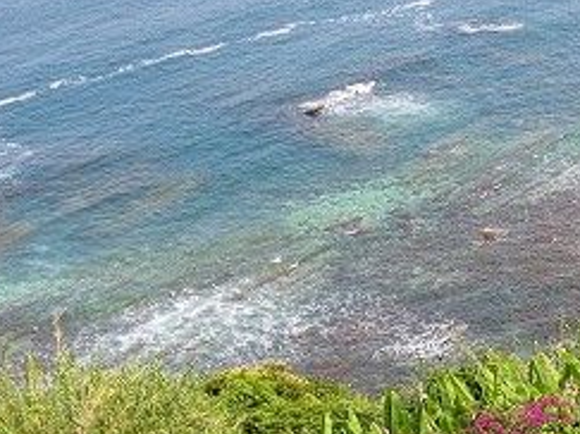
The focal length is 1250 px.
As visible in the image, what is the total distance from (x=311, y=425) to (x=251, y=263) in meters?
19.9

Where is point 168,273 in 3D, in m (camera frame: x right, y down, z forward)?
(-3.87, 1.80, 39.95)

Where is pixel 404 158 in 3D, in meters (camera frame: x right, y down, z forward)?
(4.16, -2.11, 45.21)

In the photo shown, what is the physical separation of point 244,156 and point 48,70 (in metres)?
13.6

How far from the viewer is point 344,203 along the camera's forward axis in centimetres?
4265

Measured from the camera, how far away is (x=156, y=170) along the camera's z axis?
4644cm

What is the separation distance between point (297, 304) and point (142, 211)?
8908 mm

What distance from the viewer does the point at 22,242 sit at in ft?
140

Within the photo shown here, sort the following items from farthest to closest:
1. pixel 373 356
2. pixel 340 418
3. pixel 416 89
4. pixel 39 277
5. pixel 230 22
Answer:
1. pixel 230 22
2. pixel 416 89
3. pixel 39 277
4. pixel 373 356
5. pixel 340 418

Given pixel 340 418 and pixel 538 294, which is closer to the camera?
pixel 340 418

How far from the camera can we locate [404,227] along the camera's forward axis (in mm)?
40633

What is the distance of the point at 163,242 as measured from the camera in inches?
1647

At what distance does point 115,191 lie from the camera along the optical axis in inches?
1783

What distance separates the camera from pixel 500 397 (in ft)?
55.2

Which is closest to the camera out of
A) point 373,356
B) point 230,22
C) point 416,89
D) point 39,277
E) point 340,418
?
point 340,418

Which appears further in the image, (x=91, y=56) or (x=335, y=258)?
(x=91, y=56)

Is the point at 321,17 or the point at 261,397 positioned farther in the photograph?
the point at 321,17

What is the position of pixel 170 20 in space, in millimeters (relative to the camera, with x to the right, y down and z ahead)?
(-5657, -9351, 60467)

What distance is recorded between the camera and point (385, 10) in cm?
5927

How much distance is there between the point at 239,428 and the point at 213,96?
111 ft

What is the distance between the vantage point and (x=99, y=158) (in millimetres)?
47806

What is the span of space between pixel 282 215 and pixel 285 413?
71.1 ft

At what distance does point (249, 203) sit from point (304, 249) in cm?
406
